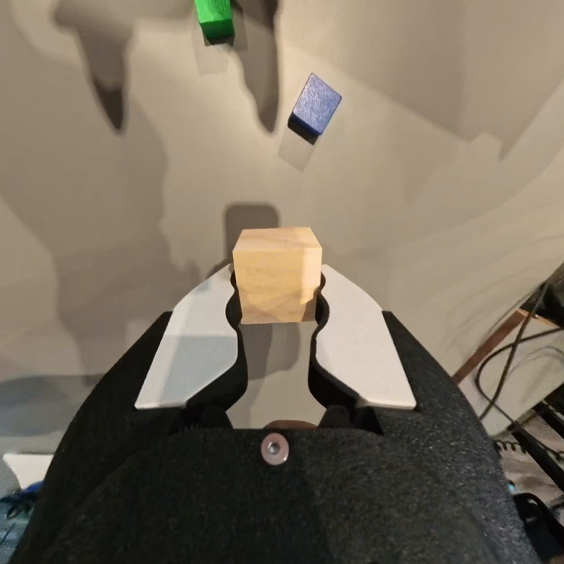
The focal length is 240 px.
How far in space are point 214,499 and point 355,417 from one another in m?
0.040

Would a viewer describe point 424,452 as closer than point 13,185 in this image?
Yes

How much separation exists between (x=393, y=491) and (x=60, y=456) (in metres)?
0.070

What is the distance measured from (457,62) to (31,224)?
362mm

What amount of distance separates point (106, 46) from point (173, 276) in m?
0.171

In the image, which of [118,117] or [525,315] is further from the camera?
[525,315]

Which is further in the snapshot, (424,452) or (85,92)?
(85,92)

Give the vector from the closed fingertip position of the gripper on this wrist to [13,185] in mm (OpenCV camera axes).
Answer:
(-214, -69, 47)

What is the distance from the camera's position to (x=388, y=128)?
189 millimetres

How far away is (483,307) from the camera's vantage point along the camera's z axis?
27.7 centimetres

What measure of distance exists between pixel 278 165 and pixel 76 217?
18.0 cm

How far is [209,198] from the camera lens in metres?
0.205

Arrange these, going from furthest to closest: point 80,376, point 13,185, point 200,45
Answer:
point 80,376, point 13,185, point 200,45

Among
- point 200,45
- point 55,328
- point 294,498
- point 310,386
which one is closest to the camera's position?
point 294,498

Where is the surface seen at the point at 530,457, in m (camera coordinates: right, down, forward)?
(2.176, 1.540, 2.076)

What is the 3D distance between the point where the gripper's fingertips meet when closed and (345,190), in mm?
113

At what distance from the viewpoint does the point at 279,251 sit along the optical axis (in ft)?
0.335

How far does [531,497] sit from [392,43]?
2589mm

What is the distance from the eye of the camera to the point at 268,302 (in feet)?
0.374

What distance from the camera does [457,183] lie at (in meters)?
0.211

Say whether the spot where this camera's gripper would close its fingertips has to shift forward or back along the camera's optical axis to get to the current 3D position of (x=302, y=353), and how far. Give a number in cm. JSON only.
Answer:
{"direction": "forward", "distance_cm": 15.0}

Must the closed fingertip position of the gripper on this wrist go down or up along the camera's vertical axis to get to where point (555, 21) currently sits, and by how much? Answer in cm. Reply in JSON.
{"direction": "up", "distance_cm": 17.3}

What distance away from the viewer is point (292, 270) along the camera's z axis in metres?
0.106

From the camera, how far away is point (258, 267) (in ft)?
0.346

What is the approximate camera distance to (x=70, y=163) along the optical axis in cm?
18.6

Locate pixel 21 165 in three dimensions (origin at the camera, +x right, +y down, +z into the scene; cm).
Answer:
(-20.3, -9.1, 18.5)

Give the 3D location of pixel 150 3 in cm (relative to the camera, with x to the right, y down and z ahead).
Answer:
(-8.3, -17.6, 14.9)
